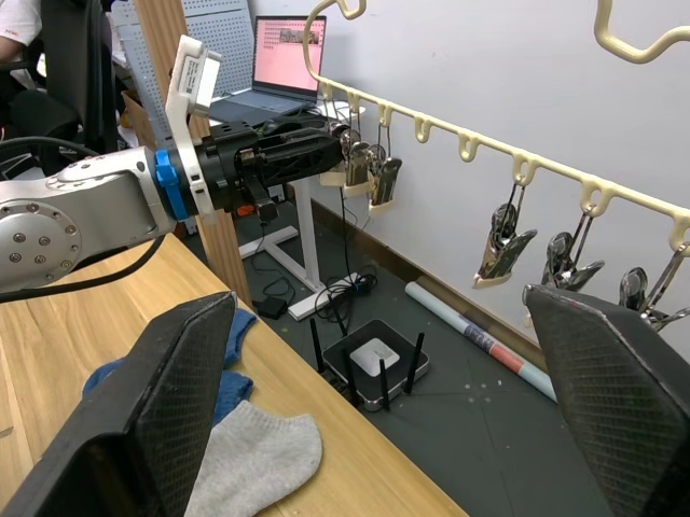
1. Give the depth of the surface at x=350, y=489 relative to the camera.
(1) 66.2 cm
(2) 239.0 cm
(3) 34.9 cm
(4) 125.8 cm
3
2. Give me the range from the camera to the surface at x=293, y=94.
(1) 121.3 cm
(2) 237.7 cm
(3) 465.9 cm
1
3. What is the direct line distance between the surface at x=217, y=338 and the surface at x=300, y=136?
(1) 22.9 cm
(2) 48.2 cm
1
